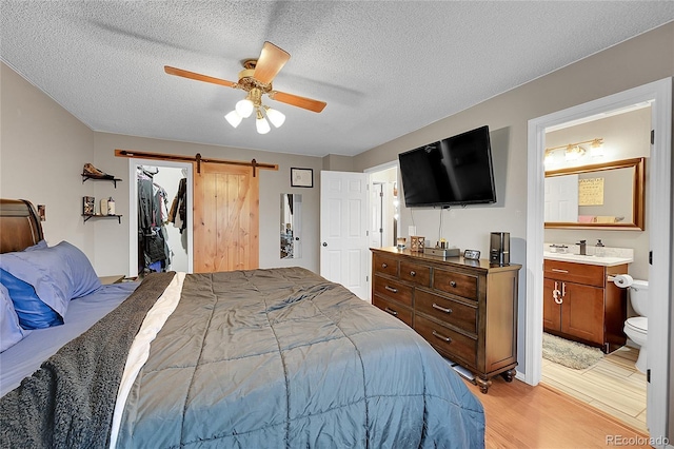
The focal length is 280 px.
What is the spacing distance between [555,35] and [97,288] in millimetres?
3478

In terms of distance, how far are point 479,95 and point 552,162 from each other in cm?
187

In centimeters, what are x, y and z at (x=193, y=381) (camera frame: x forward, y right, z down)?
(93, -48, 52)

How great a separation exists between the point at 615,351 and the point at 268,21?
13.8 feet

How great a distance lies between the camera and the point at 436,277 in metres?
2.57

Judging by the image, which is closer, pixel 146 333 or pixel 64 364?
pixel 64 364

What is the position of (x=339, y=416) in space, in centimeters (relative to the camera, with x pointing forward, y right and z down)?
(104, 1, 71)

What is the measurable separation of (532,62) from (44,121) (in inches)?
158

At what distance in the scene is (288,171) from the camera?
4695mm

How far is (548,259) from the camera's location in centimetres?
323

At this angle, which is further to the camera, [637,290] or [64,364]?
[637,290]

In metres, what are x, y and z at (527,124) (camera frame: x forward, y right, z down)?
(2.35, 1.60, -0.84)

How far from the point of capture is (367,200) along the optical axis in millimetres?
4664

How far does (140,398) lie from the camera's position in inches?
33.8

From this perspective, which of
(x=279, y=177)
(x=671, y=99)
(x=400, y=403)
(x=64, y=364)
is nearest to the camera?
(x=64, y=364)

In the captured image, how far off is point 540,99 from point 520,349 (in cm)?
208

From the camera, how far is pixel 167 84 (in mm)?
2348

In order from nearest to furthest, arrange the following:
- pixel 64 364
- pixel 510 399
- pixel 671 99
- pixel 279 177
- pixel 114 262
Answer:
pixel 64 364
pixel 671 99
pixel 510 399
pixel 114 262
pixel 279 177

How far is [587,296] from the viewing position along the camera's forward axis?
9.51 feet

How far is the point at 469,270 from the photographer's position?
2266mm

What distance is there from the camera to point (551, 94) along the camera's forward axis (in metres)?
2.19

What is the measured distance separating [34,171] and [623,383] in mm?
5151
